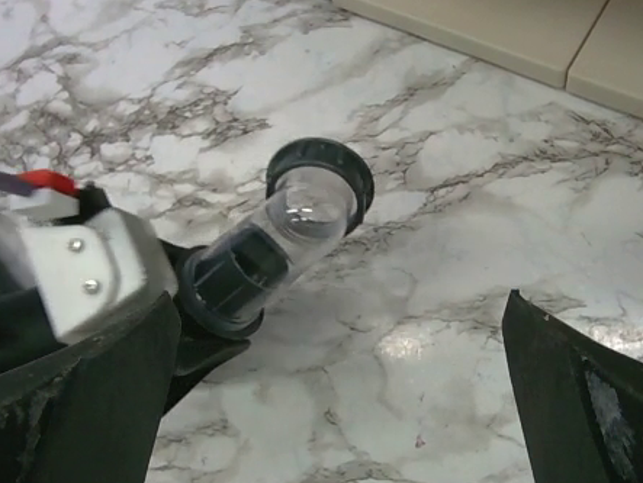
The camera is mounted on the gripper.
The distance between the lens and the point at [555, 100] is forty-five centimetres.
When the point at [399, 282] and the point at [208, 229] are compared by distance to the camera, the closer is the point at [399, 282].
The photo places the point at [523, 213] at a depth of forty-three centimetres.
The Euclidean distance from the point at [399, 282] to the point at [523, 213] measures eleven centimetres.
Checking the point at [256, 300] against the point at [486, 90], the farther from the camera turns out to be the point at [486, 90].
